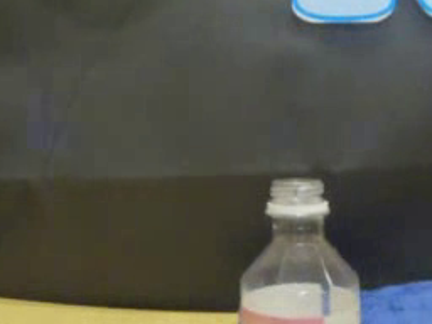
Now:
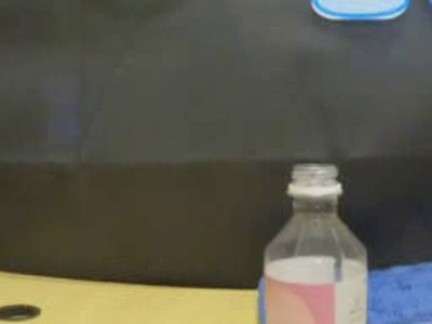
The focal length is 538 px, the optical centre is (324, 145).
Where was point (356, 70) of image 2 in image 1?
[341, 76]
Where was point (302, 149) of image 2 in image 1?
[285, 162]
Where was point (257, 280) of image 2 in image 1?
[236, 308]
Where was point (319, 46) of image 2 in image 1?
[301, 51]
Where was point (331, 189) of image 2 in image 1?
[316, 208]
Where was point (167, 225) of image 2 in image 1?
[142, 244]
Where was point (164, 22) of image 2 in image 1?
[136, 27]
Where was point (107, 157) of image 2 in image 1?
[76, 172]
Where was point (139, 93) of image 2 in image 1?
[109, 103]
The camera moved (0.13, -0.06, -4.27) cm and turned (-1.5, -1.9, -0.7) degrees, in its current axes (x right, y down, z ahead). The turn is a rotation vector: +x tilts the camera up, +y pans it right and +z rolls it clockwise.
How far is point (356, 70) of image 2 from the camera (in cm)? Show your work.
Match in image 1: (341, 76)
Lens distortion: too large to triangulate
Estimated depth ≈ 66.5 cm
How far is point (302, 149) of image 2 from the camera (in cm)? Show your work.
Match in image 1: (285, 162)
Lens distortion: small
Without the rotation = (285, 162) rotated by (1.5, 1.9, 0.7) degrees = (303, 148)
Shift in x = 303 − 302 = 1 px, too small to triangulate
Estimated depth ≈ 66.4 cm
